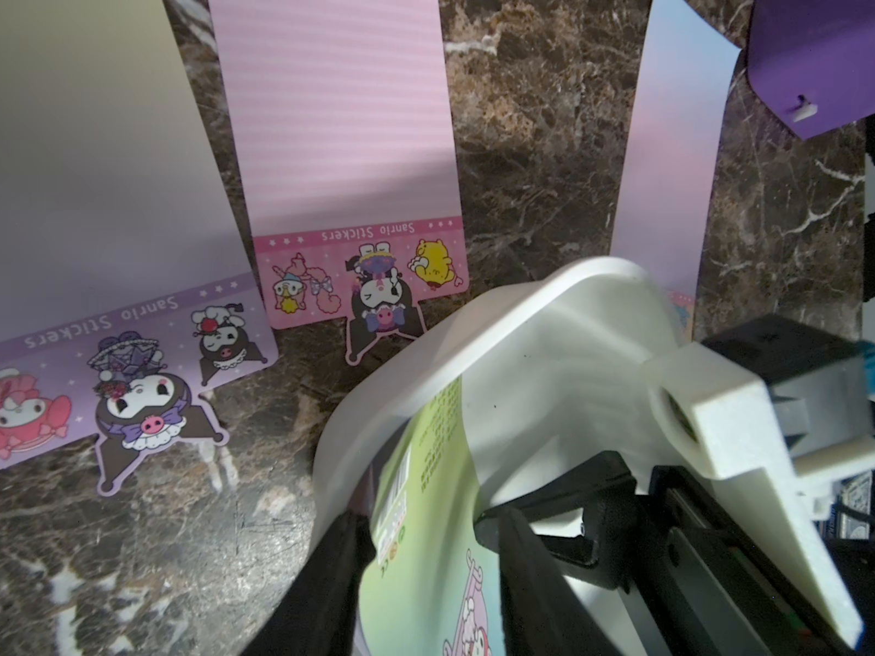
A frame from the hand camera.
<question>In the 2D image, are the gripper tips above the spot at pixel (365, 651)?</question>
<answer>Yes.</answer>
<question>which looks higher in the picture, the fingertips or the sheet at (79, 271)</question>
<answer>The sheet at (79, 271).</answer>
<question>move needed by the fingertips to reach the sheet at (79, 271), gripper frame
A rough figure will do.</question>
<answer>112 mm left, 46 mm up, 52 mm forward.</answer>
